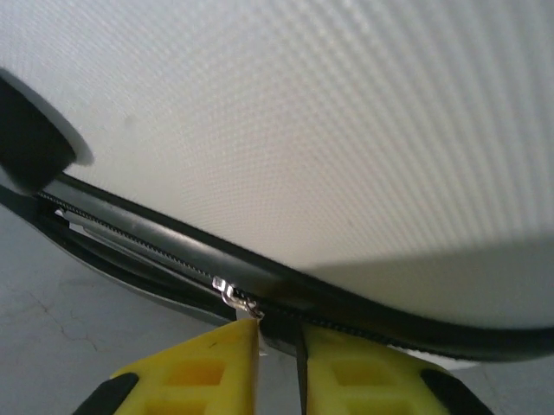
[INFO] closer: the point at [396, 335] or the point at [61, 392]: point at [396, 335]
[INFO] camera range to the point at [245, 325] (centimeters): 8.4
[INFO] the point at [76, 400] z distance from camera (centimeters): 18.2
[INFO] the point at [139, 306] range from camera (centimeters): 20.7
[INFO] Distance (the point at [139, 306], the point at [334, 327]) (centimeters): 16.6
